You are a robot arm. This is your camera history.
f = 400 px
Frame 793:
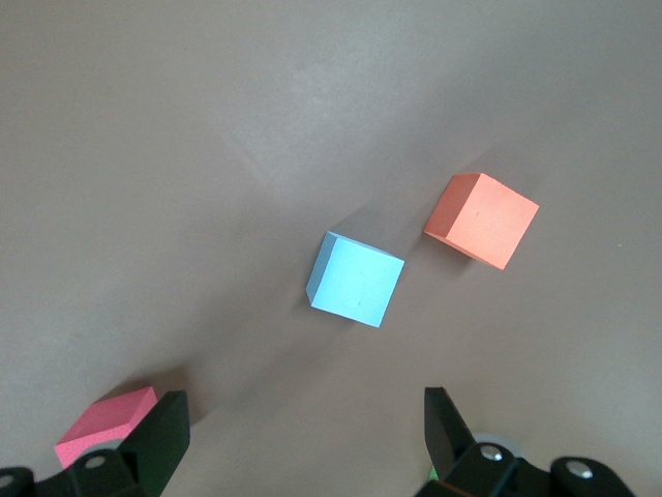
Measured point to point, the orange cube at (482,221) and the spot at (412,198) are 7.3 cm apart.
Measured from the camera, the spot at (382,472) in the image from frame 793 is 42.5 cm away.
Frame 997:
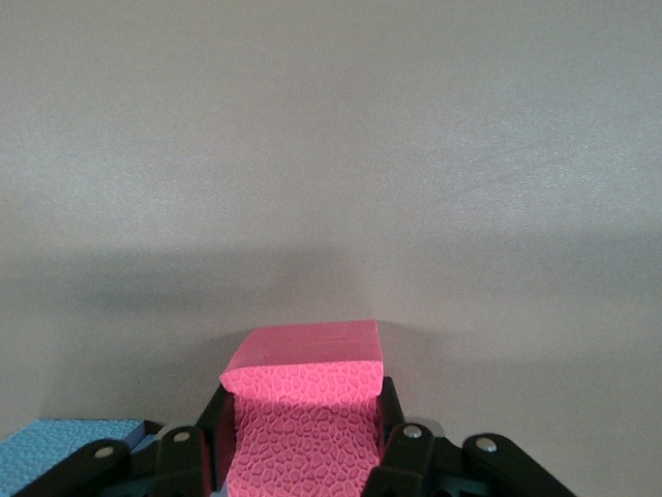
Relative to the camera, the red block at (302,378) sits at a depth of 14.1 cm.
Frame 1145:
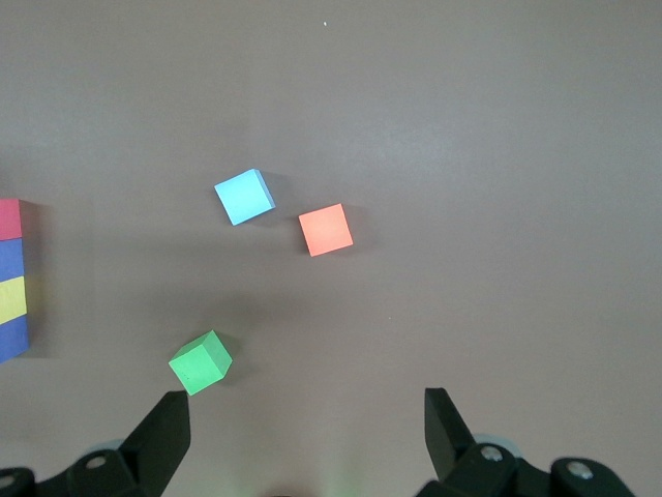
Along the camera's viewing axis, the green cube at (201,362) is 58.8 cm out.
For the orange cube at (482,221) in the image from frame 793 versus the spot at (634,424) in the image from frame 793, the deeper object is the spot at (634,424) in the image from frame 793.
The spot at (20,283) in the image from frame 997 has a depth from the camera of 20.5 cm.
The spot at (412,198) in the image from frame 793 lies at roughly 38.0 cm from the camera.
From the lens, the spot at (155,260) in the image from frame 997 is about 20.0 cm away.
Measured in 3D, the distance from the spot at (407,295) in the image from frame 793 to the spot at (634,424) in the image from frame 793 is 32.2 cm.
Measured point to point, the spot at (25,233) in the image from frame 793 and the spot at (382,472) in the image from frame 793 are 41.3 cm apart.
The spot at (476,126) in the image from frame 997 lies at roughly 18.8 cm from the camera.
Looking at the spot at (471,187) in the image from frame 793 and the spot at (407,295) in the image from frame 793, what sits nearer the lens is the spot at (471,187) in the image from frame 793.
